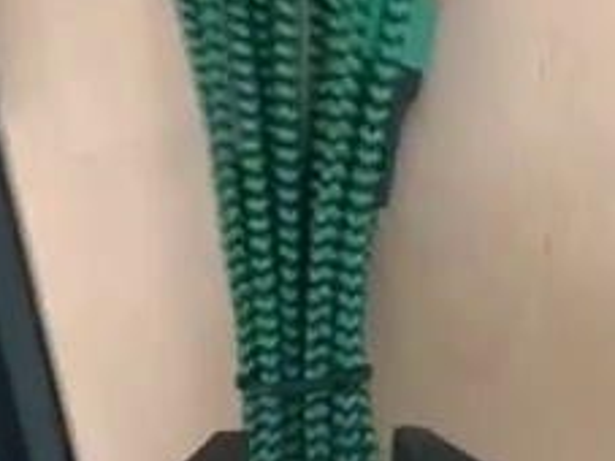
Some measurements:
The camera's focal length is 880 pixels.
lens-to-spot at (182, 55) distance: 13 centimeters
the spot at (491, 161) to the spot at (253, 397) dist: 4 centimeters
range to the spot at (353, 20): 11 centimeters
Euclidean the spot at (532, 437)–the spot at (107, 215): 7 centimeters
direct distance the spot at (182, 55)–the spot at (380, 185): 4 centimeters
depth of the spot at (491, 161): 12 centimeters
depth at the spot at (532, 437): 12 centimeters
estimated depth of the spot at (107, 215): 13 centimeters
